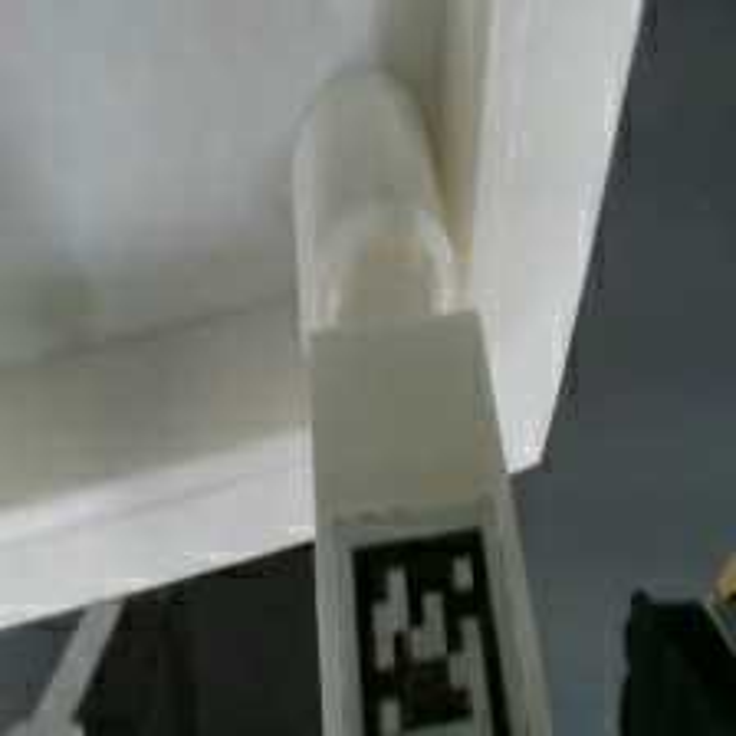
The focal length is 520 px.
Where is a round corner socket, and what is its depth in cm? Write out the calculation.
Location: (369, 182)
Edges: (297, 218), (435, 186)
Size in the image = sqrt((435 - 297)**2 + (218 - 186)**2) = 142 px
True size ~ 2.9 cm
Distance = focal length * true size / size in the image = 520 * 2.9 / 142 = 10.6 cm
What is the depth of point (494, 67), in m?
0.090
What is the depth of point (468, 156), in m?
0.104
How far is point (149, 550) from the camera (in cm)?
13.4
